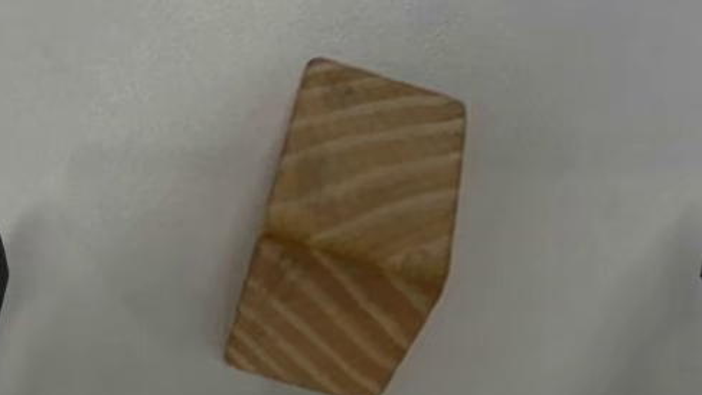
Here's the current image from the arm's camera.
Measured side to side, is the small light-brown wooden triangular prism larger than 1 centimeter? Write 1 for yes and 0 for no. 1
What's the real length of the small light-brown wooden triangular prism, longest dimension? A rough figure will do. Approximately 5 centimeters.
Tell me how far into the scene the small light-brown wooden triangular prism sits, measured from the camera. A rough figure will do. Roughly 12 centimeters from the viewpoint.
